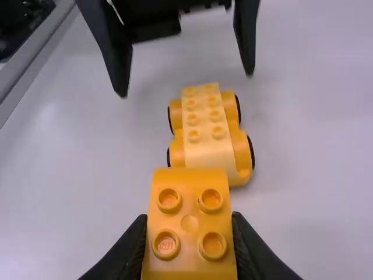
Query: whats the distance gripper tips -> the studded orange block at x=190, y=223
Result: roughly 0.5 inches
